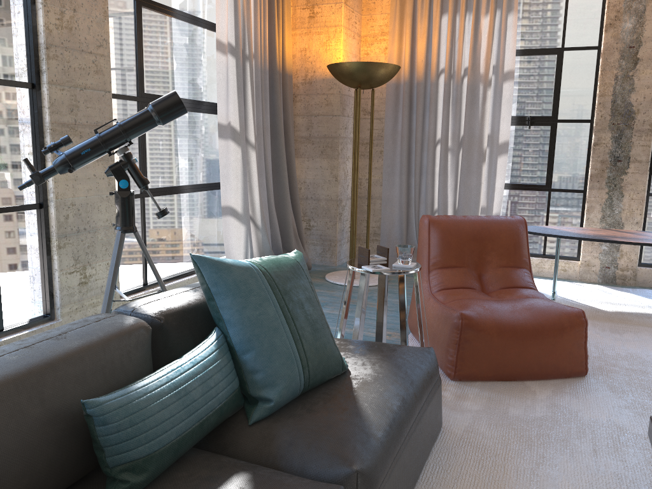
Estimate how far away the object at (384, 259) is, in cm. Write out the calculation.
Opposite edges: (358, 263), (414, 266)
Physical size ≈ 26.8 cm
Size in the image = sqrt((414 - 358)^2 + (266 - 263)^2) = 56 px
Focal length ≈ 560 px
Distance = focal length * physical size / size in the image = 560 * 26.8 / 56 = 268.0 cm
